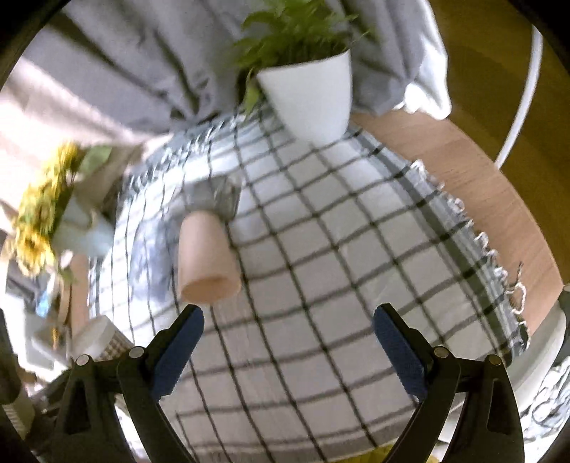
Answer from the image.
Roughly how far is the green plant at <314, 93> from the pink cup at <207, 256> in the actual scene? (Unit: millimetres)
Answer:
248 mm
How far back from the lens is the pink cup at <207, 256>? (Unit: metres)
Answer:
0.226 m
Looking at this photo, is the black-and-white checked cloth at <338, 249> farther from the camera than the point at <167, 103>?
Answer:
no
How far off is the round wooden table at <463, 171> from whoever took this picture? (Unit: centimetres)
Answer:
25.2 cm
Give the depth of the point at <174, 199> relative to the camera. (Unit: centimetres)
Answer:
38.1 cm
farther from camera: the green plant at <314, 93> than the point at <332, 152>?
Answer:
no
